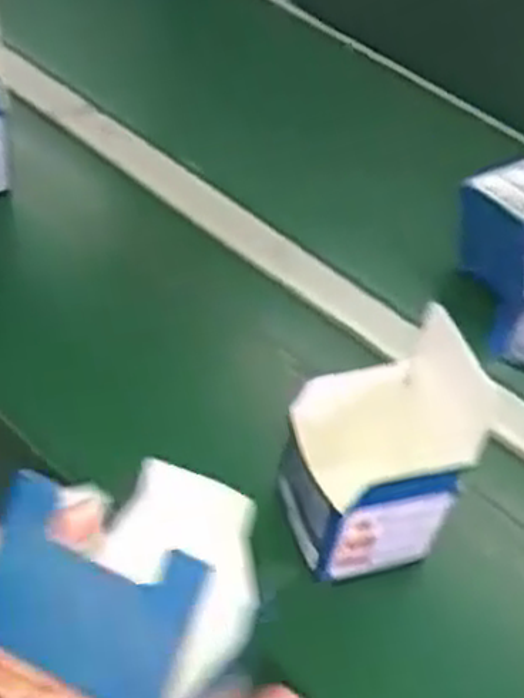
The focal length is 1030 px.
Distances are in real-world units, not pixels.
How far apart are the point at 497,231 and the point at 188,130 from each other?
21.87 inches

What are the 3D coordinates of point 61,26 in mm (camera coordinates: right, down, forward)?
(-239, -385, 1204)

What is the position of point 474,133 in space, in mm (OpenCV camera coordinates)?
(213, -218, 1051)

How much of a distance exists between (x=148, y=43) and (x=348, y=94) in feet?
0.875

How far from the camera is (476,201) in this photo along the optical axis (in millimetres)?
825

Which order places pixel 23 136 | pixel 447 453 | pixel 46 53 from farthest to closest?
pixel 46 53 > pixel 23 136 > pixel 447 453

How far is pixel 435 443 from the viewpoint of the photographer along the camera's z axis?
0.637 metres

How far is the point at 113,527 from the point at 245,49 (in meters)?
0.843

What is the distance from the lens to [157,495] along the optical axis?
42.6 cm

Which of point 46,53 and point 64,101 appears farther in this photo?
point 46,53

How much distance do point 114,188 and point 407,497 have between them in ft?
1.346

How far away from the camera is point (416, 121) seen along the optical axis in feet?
3.565

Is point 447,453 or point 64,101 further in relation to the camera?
point 64,101

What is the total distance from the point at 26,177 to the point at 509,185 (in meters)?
0.410

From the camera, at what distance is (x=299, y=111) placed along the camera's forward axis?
1.172m

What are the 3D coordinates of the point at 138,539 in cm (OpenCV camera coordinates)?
(-5.1, 7.9, 43.0)

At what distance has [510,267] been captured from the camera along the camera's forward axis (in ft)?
2.665

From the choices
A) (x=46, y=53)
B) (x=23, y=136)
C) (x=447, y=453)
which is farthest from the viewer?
(x=46, y=53)

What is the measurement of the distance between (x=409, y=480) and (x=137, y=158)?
448 mm

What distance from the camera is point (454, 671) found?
35.90 inches

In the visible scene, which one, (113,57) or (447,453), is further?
(113,57)

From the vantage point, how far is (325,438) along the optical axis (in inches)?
26.04

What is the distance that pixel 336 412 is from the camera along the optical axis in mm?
659
